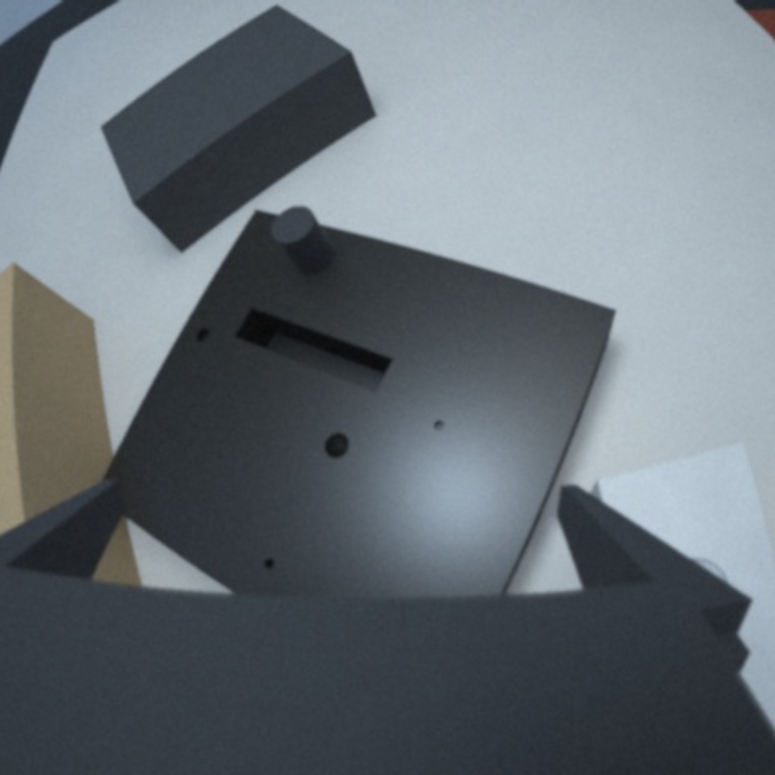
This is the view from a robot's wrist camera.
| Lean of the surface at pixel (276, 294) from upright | 90 deg |
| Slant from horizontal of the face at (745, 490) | 0 deg |
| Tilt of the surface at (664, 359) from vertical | 90 deg |
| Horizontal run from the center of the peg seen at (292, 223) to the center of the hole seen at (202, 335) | 6.6 cm |
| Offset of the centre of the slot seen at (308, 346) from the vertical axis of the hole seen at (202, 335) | 5.8 cm |
